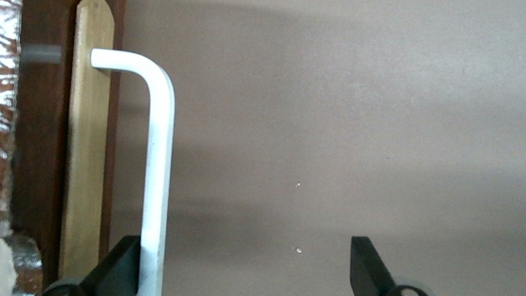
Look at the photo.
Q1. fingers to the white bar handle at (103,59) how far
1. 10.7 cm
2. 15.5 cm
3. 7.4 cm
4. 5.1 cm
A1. 1.

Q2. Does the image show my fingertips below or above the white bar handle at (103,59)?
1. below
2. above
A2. 1.

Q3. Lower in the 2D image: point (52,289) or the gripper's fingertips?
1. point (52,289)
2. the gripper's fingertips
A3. 1.

